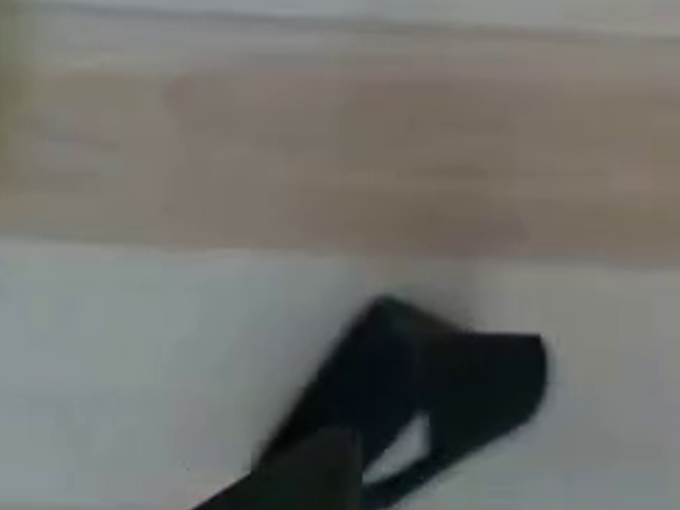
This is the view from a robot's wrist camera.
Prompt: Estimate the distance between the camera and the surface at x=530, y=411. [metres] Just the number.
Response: 0.142

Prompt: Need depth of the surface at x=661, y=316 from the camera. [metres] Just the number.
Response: 0.138

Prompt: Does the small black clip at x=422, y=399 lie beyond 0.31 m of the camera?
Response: no

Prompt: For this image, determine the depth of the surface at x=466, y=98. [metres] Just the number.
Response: 0.135

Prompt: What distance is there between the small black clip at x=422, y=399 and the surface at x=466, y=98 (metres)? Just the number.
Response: 0.047

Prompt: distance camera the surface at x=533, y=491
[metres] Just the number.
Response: 0.144

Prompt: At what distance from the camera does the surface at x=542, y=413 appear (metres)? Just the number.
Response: 0.142

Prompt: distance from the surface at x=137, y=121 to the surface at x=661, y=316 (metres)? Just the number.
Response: 0.085

